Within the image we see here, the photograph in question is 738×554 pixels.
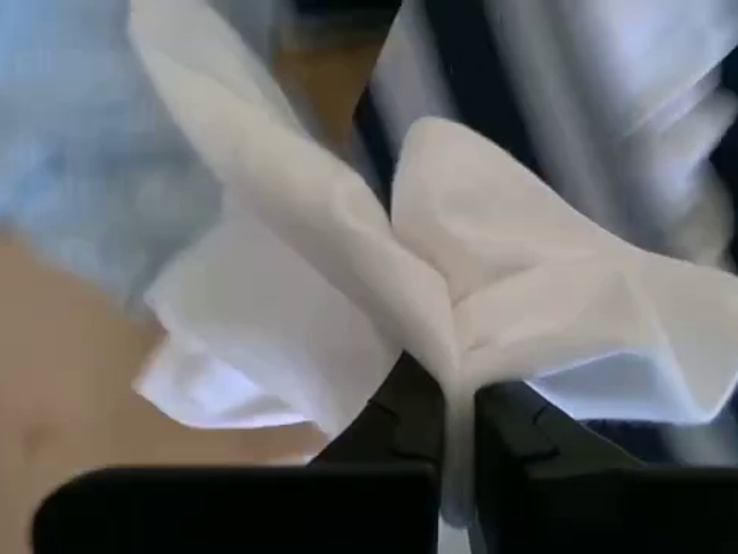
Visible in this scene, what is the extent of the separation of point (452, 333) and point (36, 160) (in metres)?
0.298

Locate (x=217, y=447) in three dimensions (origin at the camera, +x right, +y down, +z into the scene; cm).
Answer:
(-9.6, 10.9, 32.6)

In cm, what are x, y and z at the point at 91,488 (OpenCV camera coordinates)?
(-1.9, 1.5, 3.5)

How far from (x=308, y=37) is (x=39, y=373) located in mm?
307

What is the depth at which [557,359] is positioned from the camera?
10.4cm

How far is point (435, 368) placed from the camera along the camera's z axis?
0.088 m

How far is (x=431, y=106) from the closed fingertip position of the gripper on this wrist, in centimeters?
20.3

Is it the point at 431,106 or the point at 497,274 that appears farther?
the point at 431,106

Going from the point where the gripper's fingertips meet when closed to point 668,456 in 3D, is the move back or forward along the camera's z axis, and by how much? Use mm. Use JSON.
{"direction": "forward", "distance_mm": 109}

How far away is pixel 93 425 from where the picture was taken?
30.0cm

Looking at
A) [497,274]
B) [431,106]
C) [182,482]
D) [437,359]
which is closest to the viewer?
[182,482]

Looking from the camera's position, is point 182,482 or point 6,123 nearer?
point 182,482

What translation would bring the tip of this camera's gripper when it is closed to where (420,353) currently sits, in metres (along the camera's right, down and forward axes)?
(-0.008, -0.004, -0.012)

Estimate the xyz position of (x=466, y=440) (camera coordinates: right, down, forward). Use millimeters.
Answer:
(17, 29, 86)

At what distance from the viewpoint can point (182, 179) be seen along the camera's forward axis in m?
0.334

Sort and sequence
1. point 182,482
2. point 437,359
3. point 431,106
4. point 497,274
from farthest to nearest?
point 431,106, point 497,274, point 437,359, point 182,482

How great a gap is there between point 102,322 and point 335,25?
0.283 meters

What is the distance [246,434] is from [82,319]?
123mm

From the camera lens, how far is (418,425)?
67mm

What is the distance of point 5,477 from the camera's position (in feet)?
0.918

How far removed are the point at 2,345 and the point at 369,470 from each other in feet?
1.074

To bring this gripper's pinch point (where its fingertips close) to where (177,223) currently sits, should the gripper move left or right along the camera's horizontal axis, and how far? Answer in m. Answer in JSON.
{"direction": "left", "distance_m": 0.138}

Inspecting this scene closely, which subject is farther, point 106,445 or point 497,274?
point 106,445

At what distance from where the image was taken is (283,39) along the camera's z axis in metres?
0.401

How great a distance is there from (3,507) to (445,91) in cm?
32.3

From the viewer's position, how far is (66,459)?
29.2 cm

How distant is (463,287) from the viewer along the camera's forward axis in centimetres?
12.1
